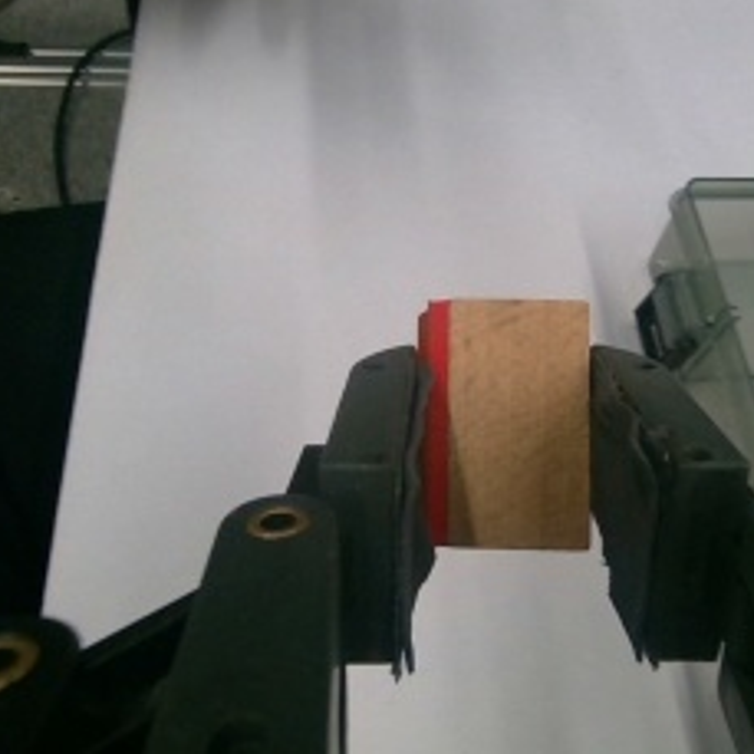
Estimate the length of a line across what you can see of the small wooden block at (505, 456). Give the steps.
True span ≈ 2.9 cm
Endpoints: (505, 301), (505, 548)
Apparent span = 548 - 301 = 247 px
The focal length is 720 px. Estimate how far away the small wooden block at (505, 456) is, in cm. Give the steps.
Distance = focal length * true span / apparent span = 720 * 2.9 / 247 = 8.5 cm
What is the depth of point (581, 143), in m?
0.285
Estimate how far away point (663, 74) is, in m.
0.309
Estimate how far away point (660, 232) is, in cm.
26.7
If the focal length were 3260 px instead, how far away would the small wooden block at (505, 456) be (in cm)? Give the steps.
Distance = focal length * true span / apparent span = 3260 * 2.9 / 247 = 38.3 cm
